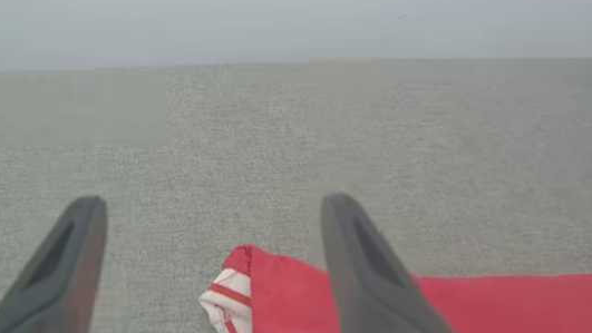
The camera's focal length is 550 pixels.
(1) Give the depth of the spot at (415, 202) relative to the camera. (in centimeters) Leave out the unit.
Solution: 31.7
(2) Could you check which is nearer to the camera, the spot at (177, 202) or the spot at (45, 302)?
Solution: spot at (45, 302)
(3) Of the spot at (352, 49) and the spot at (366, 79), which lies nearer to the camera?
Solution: spot at (366, 79)
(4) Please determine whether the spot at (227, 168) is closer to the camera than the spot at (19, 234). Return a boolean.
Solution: false
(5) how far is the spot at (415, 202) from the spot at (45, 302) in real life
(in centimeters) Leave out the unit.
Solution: 26.3
